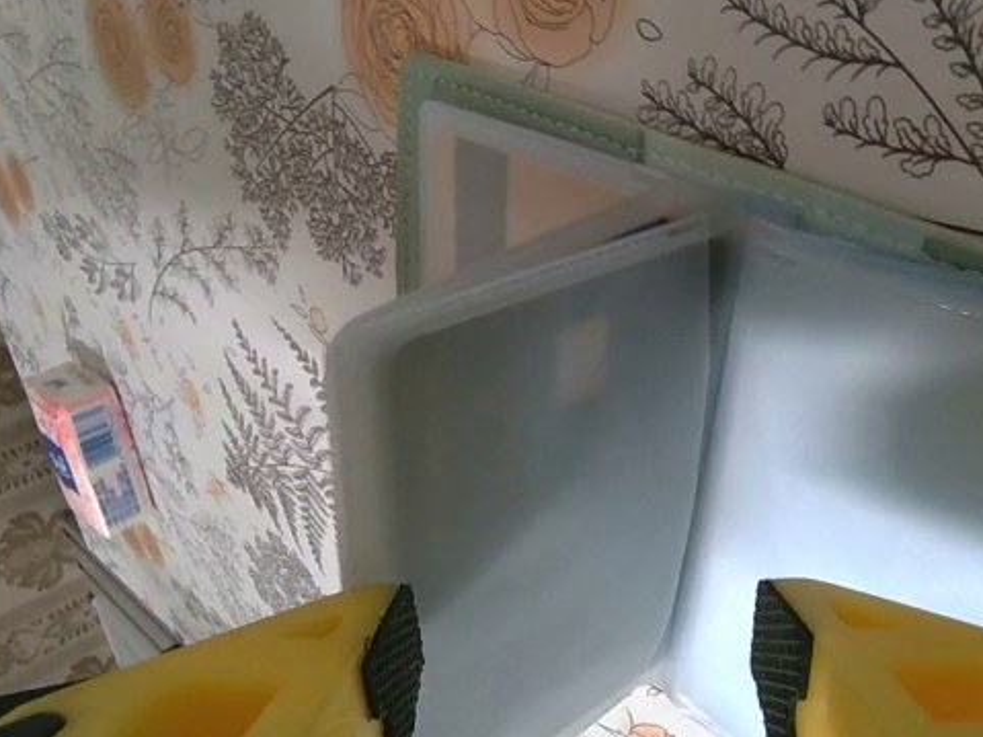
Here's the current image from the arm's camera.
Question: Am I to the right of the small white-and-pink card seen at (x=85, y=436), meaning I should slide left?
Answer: yes

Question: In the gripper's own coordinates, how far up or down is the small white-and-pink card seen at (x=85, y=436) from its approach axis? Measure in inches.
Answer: The gripper should go 5.4 in down.

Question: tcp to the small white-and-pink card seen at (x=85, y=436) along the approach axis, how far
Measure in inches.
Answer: Roughly 9.6 in ahead of the tips.

